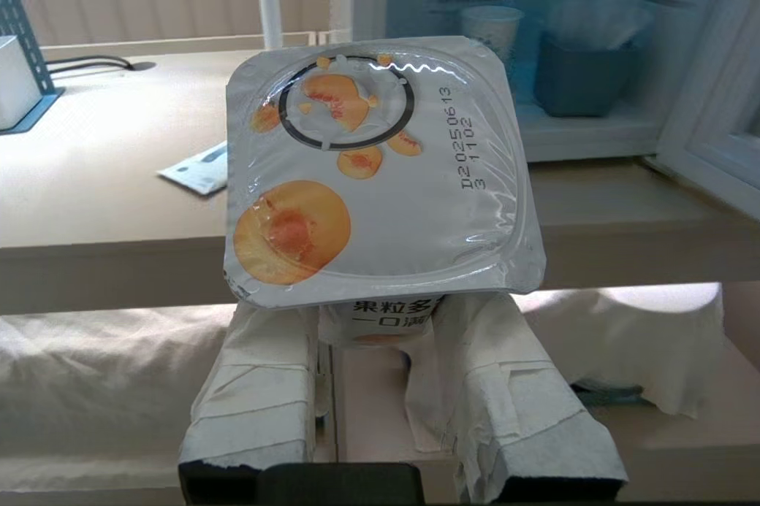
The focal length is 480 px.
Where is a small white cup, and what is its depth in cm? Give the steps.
Pixel: (499, 31)
Edges: (461, 24), (514, 38)
Span in pixels = √((514 − 461)² + (38 − 24)²) = 55 px
Physical span ≈ 6.5 cm
Distance = focal length × physical span / span in pixels = 480 × 6.5 / 55 = 56.7 cm
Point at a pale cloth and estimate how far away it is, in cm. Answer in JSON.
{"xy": [44, 396], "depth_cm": 80.4}
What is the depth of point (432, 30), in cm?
61.4
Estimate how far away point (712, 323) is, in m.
0.751
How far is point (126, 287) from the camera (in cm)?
52.1
